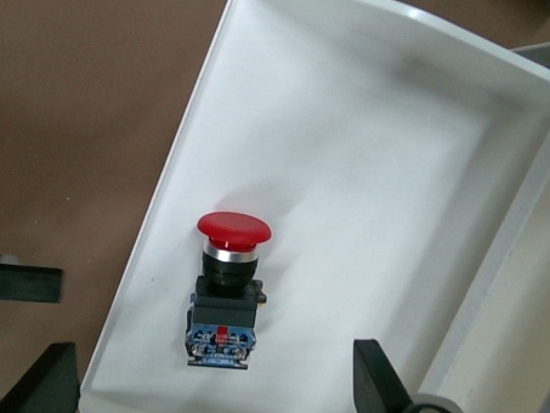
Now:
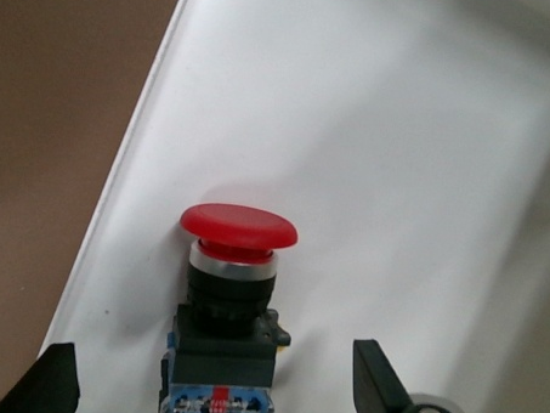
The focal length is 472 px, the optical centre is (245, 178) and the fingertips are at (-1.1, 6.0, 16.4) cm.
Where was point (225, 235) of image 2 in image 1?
[224, 235]
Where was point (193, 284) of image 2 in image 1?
[206, 264]
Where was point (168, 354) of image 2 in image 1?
[191, 306]
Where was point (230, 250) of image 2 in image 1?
[227, 244]
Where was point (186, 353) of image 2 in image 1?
[201, 306]
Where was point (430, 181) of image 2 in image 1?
[371, 193]
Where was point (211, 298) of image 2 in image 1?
[216, 273]
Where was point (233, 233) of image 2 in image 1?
[230, 234]
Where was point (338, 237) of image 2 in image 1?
[302, 231]
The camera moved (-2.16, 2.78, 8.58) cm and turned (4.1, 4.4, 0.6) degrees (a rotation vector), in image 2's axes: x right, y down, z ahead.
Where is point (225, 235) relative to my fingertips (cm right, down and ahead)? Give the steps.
Match in image 1: (224, 235)
Lens distortion: small
Without the rotation = (224, 235) rotated by (-4.1, -4.4, -0.6) degrees = (188, 271)
Parallax in x = 188 − 225 = -37 px
Pixels from centre = 188 − 245 = -57 px
Depth = (focal length × move right − pixels from centre × move ahead) ÷ parallax = (472 × (-2.16) − (-57) × 8.58) ÷ (-37) = (-1019.52 − (-489.06)) ÷ (-37) = -530.46 ÷ (-37) = 14.3 cm
Right of the camera = (x − centre x) × depth ÷ focal length = (225 − 245) × 14.3 ÷ 472 = -0.6 cm
Down from the camera = (y − centre y) × depth ÷ focal length = (235 − 178) × 14.3 ÷ 472 = 1.7 cm
Offset = (right, down, depth) − fingertips = (-0.6, 1.7, 14.3) − (-1.1, 6.0, 16.4) = (0.5, -4.3, -2.1) cm
Between the fingers? no
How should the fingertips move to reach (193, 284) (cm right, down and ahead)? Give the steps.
Match in image 1: (206, 264)
Lens distortion: small
Without the rotation = (206, 264) rotated by (-4.1, -4.4, -0.6) degrees = (169, 301)
Parallax in x = 169 − 193 = -24 px
Pixels from centre = 169 − 245 = -76 px
Depth = (focal length × move right − pixels from centre × move ahead) ÷ parallax = (472 × (-2.16) − (-76) × 8.58) ÷ (-24) = (-1019.52 − (-652.08)) ÷ (-24) = -367.44 ÷ (-24) = 15.3 cm
Right of the camera = (x − centre x) × depth ÷ focal length = (193 − 245) × 15.3 ÷ 472 = -1.7 cm
Down from the camera = (y − centre y) × depth ÷ focal length = (284 − 178) × 15.3 ÷ 472 = 3.4 cm
Offset = (right, down, depth) − fingertips = (-1.7, 3.4, 15.3) − (-1.1, 6.0, 16.4) = (-0.6, -2.6, -1.1) cm
Between the fingers? no
